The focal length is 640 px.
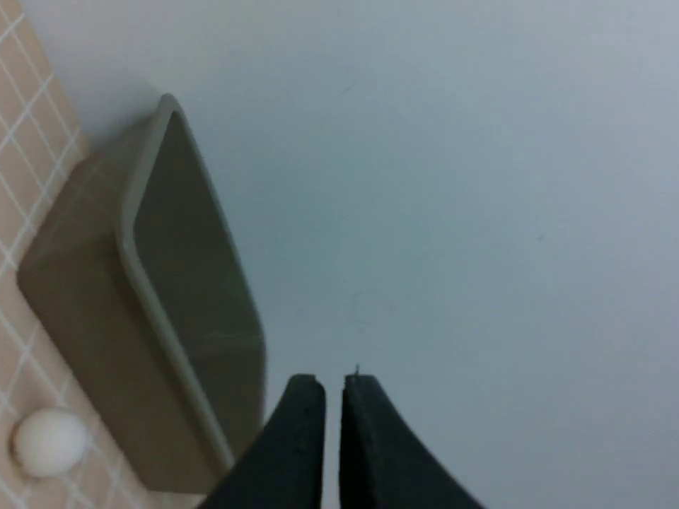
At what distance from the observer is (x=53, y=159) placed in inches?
19.39

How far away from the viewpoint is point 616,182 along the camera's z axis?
0.579m

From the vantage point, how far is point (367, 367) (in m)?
0.699

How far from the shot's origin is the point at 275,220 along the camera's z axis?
23.78 inches

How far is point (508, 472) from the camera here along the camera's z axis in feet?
2.545

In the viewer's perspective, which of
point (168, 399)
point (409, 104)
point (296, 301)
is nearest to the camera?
point (168, 399)

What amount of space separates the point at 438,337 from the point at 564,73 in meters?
0.287

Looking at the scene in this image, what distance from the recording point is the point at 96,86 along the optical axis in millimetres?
543

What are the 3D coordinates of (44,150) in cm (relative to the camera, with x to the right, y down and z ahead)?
(-22.3, -7.9, 48.2)

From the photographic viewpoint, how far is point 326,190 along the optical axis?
586mm

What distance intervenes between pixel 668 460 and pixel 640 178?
375mm

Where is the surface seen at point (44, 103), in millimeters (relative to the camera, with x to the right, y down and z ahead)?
(-231, -119, 500)

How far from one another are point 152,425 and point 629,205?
1.482ft

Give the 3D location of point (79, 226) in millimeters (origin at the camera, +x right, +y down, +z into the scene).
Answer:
(-170, -18, 416)

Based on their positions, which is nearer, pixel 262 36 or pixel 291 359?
pixel 262 36

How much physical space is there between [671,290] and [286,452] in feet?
2.110

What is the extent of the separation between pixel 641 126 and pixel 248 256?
0.371 m

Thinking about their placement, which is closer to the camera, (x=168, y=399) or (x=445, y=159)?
(x=168, y=399)

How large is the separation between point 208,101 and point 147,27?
7.4 centimetres

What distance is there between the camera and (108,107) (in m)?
0.553

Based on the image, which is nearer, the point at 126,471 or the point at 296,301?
the point at 126,471

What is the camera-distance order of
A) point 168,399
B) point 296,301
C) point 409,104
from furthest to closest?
point 296,301, point 409,104, point 168,399

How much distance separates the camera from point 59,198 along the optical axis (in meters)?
0.481
